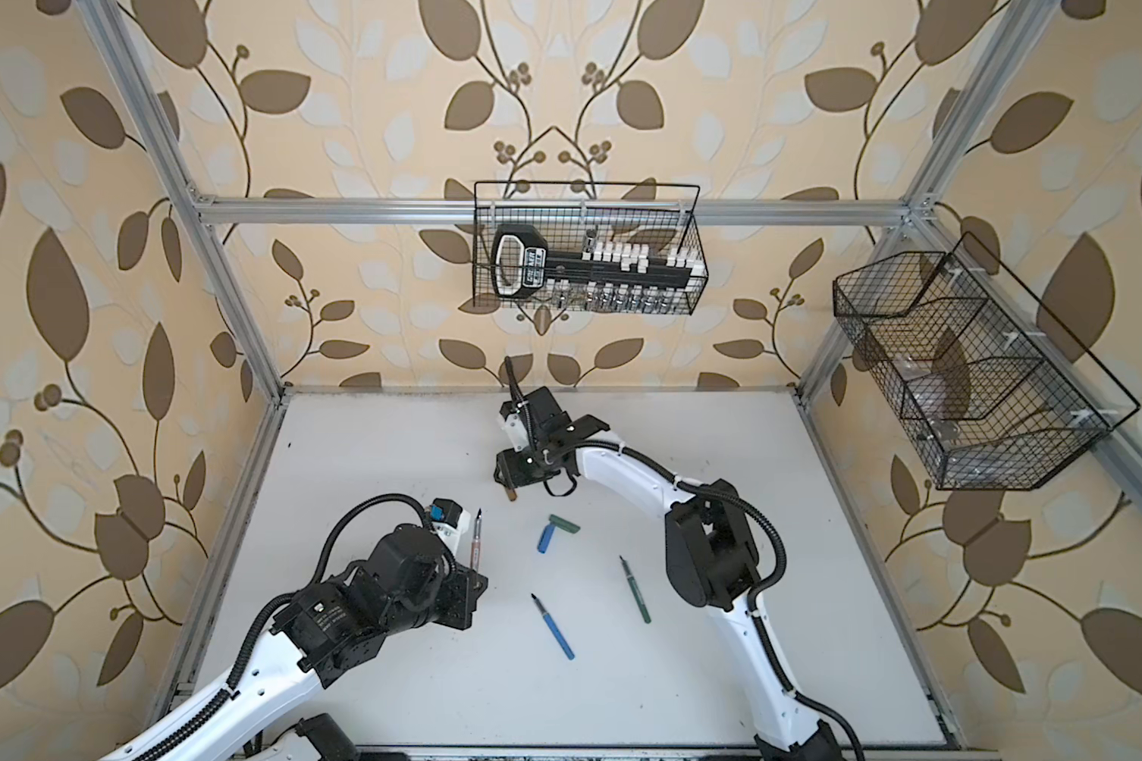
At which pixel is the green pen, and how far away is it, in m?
(647, 618), 0.899 m
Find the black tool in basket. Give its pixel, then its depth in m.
(523, 262), 0.846 m
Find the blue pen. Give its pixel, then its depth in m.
(554, 627), 0.889 m
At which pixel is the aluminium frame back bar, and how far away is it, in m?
(205, 210), 0.930 m
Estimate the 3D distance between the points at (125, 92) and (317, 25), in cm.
29.2
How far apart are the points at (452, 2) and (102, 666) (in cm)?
100.6
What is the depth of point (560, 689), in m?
0.845
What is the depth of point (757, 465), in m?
1.104
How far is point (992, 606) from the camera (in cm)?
79.4
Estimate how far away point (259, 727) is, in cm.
47.3
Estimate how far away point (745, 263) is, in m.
1.023
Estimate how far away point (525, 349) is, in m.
1.180
